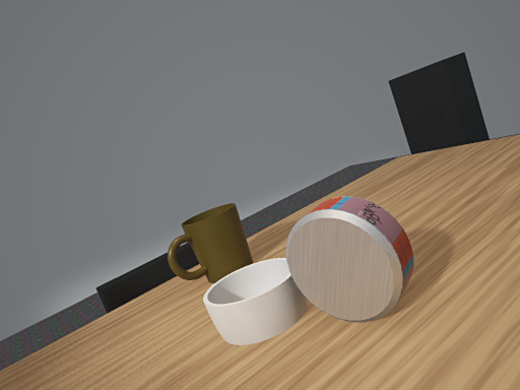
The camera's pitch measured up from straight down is 82°.
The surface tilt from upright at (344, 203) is 73°.
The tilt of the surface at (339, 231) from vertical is 0°.
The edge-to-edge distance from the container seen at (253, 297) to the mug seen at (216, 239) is 9 cm.
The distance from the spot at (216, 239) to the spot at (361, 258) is 24 cm.
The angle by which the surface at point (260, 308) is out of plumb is 2°.
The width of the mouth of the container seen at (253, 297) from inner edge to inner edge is 8 cm.
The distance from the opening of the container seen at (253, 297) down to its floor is 3 cm.
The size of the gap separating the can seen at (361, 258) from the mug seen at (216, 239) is 16 cm.
